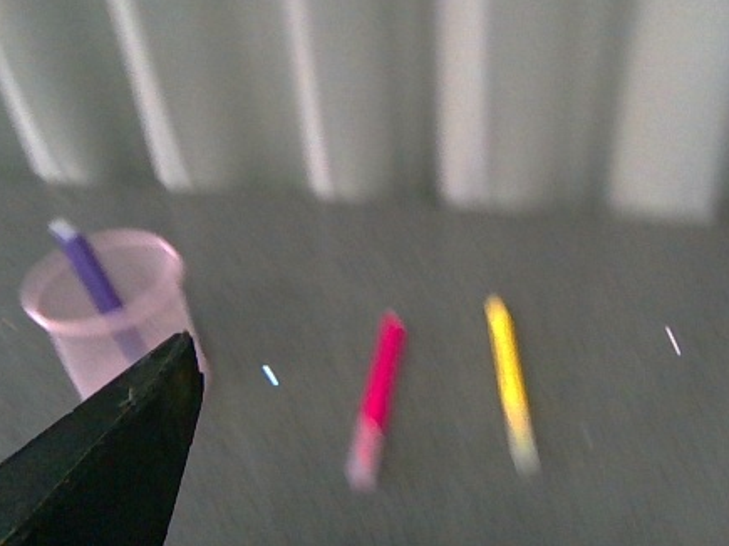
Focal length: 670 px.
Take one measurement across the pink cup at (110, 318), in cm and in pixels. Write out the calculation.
Real span ≈ 7.8 cm
Edge pixels: (50, 333), (185, 300)
Apparent span = √((185 - 50)² + (333 - 300)²) = 139 px
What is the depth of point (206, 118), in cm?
65.2
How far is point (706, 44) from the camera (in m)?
0.521
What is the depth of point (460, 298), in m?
0.531
